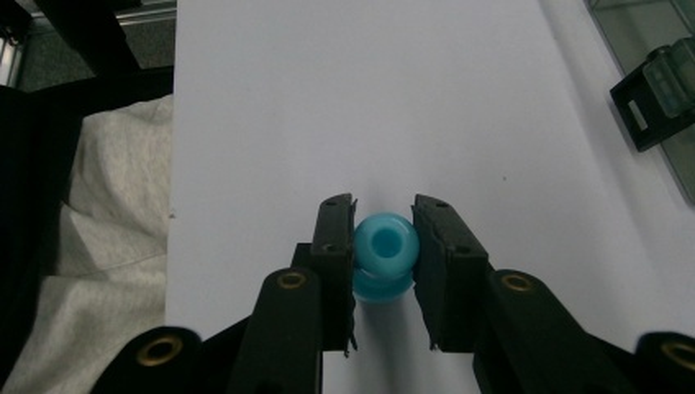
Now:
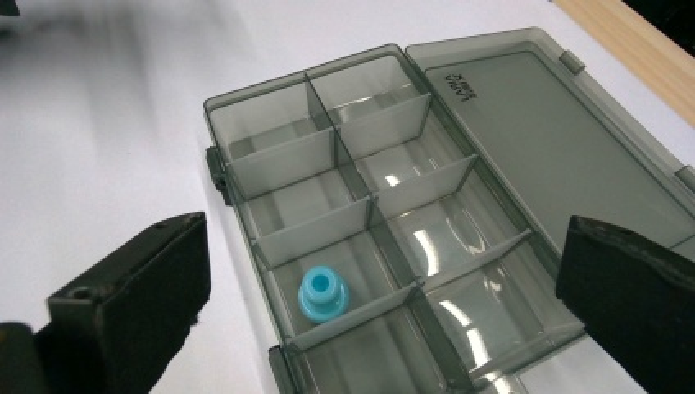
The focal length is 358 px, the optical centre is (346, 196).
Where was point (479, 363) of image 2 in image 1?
out of view
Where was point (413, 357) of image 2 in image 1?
out of view
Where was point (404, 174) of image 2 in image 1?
out of view
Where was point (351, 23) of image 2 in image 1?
out of view
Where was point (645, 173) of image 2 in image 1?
out of view
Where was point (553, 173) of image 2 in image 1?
out of view
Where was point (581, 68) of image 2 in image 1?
out of view
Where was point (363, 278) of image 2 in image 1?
out of view
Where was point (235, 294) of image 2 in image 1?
[541, 32]
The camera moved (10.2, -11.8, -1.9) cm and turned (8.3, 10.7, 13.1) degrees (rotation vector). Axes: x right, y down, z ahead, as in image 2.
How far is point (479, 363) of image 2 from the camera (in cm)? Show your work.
Match in image 1: out of view, so can't triangulate
Estimated depth ≈ 18.2 cm
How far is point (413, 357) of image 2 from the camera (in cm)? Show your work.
Match in image 1: out of view, so can't triangulate
Estimated depth ≈ 18.3 cm
